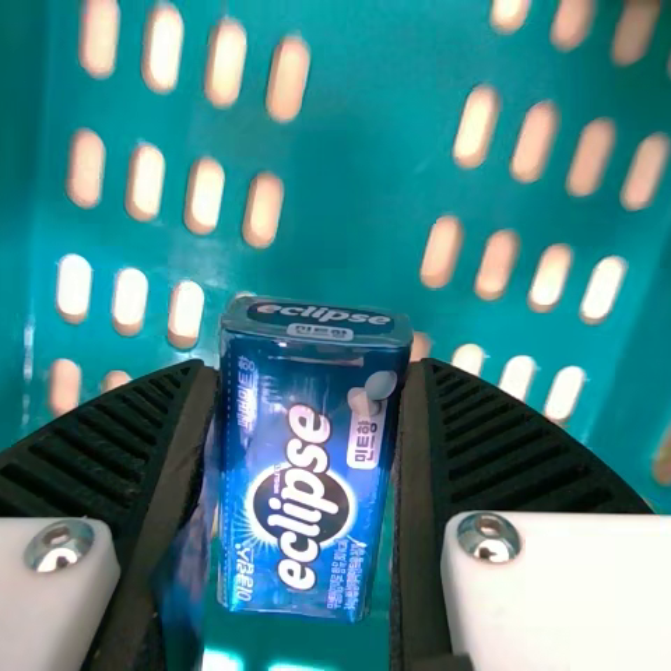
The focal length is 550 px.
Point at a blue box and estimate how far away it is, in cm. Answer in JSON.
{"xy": [311, 373], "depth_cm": 11.2}
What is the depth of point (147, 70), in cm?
15.4
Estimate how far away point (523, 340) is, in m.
0.178
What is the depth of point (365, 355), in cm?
11.1
